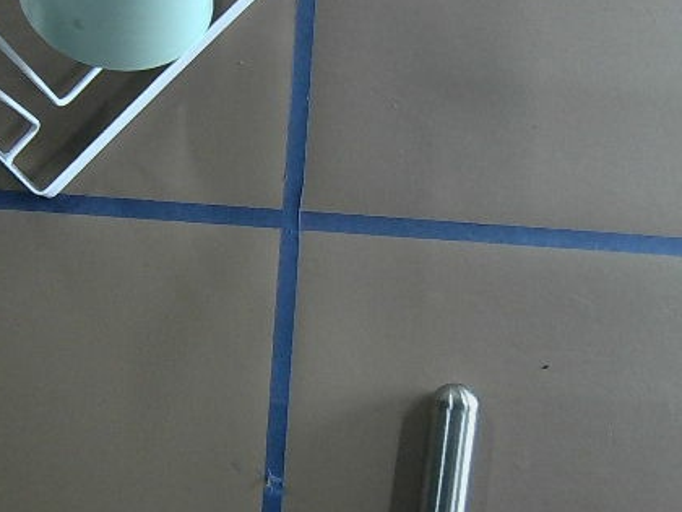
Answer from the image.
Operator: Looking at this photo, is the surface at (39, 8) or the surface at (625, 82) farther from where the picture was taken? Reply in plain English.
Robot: I'd go with the surface at (625, 82).
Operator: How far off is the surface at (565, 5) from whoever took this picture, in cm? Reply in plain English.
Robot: 39.8 cm, roughly.
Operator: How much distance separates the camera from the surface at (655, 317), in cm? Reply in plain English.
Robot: 39.5 cm, roughly.
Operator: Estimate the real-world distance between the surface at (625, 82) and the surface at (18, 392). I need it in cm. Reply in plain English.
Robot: Around 34.8 cm.
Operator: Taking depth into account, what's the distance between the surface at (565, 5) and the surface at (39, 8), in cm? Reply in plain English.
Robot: They're about 26.1 cm apart.
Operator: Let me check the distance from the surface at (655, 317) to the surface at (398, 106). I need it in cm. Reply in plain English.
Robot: 17.2 cm
